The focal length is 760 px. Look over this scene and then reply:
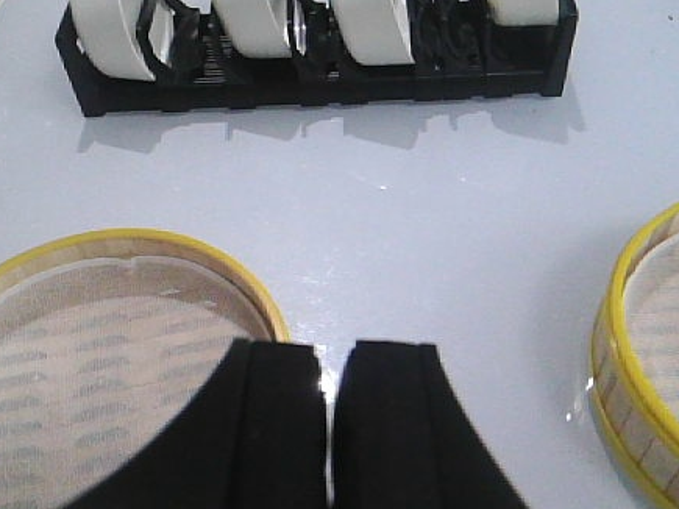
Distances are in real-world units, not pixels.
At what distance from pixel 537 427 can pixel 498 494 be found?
39.2cm

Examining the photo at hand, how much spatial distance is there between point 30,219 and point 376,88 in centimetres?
29.2

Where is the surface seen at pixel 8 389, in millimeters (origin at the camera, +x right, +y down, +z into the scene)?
(-196, 80, 458)

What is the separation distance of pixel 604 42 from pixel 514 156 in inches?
6.61

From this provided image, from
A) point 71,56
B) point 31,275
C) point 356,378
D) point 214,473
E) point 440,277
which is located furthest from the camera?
point 71,56

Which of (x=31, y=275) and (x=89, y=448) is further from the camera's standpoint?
(x=31, y=275)

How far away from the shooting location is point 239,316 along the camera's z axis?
1.570 feet

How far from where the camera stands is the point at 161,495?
77 millimetres

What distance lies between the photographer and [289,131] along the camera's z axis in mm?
626

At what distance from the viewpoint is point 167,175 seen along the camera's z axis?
601 mm

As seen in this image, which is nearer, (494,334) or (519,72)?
(494,334)

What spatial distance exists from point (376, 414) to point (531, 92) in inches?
22.85

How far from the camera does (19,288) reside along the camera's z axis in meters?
0.483

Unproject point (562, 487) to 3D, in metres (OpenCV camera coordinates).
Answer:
(0.123, 0.129, 0.433)

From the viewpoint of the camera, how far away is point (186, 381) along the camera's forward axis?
458 mm

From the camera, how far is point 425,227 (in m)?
0.556

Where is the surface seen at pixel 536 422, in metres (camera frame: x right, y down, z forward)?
(0.116, 0.098, 0.457)

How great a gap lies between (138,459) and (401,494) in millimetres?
28

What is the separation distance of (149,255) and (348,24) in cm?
24.2

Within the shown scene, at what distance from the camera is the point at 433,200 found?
57.1cm

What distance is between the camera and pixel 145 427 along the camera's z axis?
44.2 centimetres

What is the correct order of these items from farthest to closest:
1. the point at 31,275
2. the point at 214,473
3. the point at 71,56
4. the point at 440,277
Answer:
the point at 71,56 → the point at 440,277 → the point at 31,275 → the point at 214,473

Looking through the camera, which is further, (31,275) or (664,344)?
(31,275)
